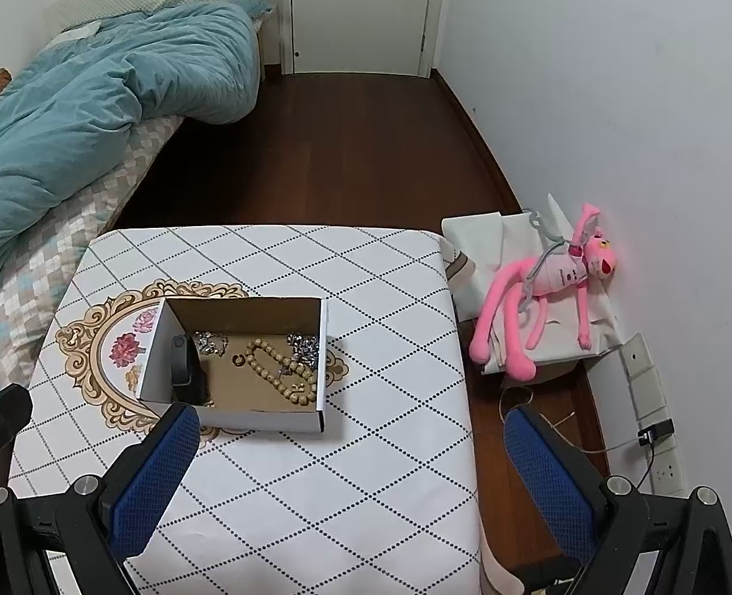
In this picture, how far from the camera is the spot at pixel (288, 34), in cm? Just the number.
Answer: 177
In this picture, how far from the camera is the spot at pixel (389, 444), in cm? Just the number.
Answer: 36
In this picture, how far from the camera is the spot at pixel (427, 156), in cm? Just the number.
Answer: 149
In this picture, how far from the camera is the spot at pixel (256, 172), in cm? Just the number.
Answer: 135
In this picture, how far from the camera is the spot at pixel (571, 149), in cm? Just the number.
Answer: 83
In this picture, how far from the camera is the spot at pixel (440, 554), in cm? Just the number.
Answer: 29
